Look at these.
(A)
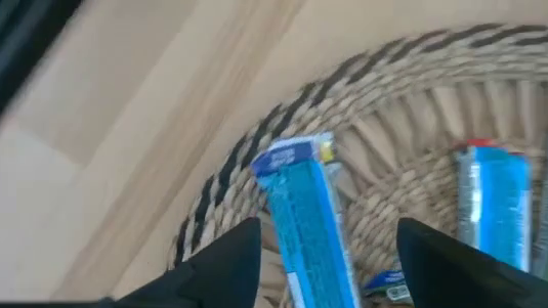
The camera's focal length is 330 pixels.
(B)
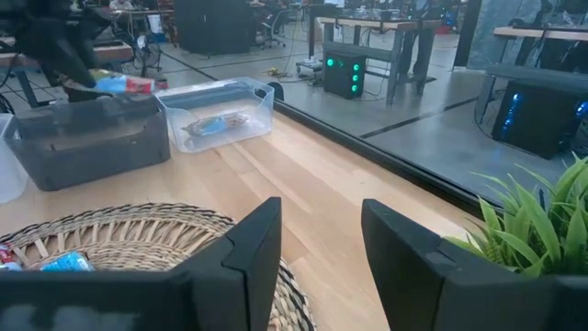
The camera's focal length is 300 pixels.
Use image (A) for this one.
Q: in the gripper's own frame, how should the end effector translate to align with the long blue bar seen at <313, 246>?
Left by 0.003 m, then down by 0.016 m
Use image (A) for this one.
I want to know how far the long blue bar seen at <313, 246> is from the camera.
0.134 m
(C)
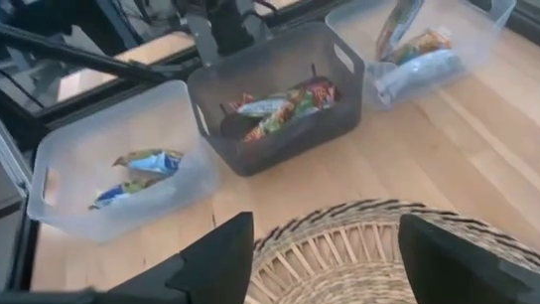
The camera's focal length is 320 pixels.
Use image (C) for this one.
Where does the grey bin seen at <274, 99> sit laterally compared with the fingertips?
Left by 0.039 m
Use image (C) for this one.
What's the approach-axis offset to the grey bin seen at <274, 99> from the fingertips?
0.285 m
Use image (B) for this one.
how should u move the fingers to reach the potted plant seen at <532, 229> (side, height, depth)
Right by 0.101 m, then down by 0.021 m, then forward by 0.021 m
